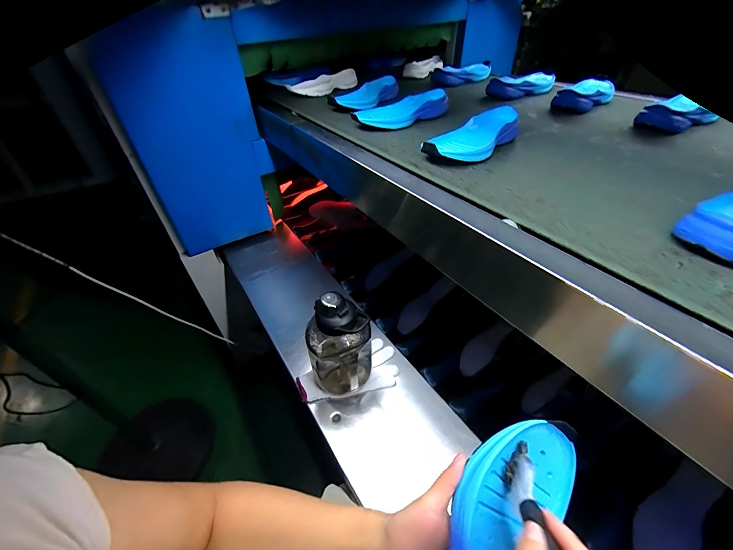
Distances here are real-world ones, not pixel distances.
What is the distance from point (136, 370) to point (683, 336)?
1.558m

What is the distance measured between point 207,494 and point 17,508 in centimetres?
19.3

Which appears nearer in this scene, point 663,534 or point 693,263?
point 693,263

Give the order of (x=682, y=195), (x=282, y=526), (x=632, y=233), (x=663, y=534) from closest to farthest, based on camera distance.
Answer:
(x=282, y=526), (x=632, y=233), (x=682, y=195), (x=663, y=534)

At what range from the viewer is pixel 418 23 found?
1.074 meters

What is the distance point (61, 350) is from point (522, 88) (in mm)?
1663

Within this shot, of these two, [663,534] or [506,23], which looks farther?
[506,23]

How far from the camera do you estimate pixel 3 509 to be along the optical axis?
0.494 feet

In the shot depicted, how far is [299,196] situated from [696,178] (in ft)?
4.019

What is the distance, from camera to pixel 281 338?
794mm

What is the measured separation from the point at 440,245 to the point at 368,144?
25.7 centimetres

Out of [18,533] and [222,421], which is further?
[222,421]

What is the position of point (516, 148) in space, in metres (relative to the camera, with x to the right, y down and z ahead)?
(0.279, -0.235, 0.589)

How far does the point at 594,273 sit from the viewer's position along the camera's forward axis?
312 mm

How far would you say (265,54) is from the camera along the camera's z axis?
87.1cm

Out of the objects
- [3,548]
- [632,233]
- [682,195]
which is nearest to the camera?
[3,548]

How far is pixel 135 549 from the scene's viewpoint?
0.704 feet

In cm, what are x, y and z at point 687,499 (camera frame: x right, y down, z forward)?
(51.9, 36.2, 51.2)

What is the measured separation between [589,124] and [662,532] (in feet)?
2.481

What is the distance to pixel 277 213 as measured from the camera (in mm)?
1209

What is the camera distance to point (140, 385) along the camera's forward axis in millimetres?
1276

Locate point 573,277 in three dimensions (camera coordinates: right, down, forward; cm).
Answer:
(19.6, 0.3, 30.0)

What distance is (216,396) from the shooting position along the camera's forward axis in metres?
1.376
